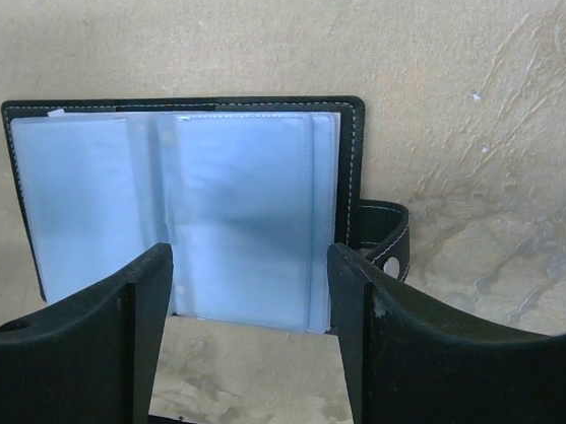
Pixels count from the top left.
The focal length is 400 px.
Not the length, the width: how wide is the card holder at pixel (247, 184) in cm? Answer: 9.8 cm
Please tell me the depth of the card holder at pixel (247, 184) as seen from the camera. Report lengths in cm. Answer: 16.1 cm
